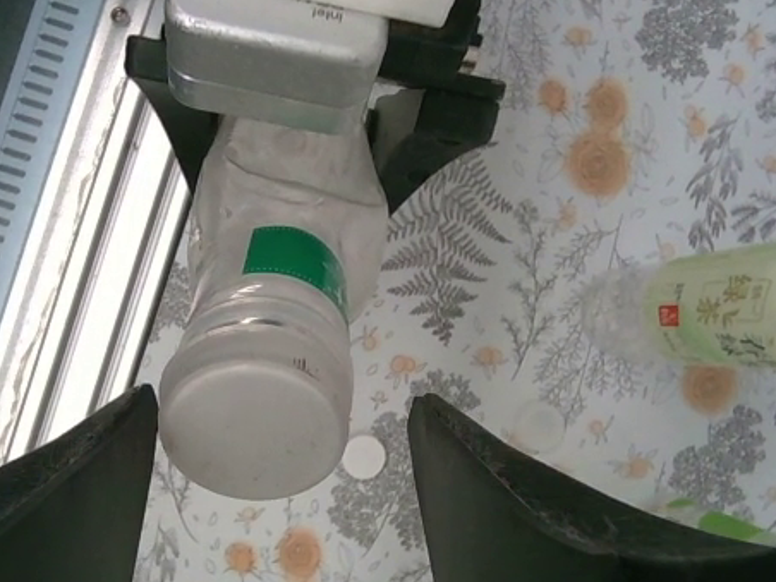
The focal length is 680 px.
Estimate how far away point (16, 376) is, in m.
0.429
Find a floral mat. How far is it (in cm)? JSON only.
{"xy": [543, 169], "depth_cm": 46.0}
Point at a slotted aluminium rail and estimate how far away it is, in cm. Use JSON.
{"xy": [62, 254], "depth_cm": 43.1}
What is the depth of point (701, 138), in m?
0.470
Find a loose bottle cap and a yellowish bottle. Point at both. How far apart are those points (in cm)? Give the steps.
Loose bottle cap: pixel (366, 457), depth ≈ 43.8 cm
Yellowish bottle: pixel (740, 306), depth ≈ 31.6 cm
Difference across the image ≈ 18.9 cm
Depth difference = 43.8 − 31.6 = 12.2 cm
Distance = √(difference across the image² + depth difference²) = √(18.9² + 12.2²) = 22.5 cm
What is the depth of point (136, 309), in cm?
43.6
